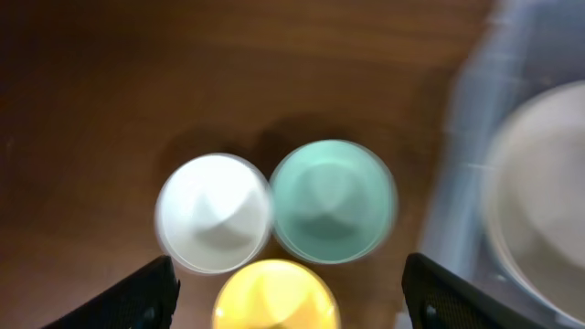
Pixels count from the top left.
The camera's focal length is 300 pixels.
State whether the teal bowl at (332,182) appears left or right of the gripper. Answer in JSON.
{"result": "right"}

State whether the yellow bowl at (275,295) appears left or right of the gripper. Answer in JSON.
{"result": "left"}

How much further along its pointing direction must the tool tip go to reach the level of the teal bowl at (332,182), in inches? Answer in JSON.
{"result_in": 8.9}

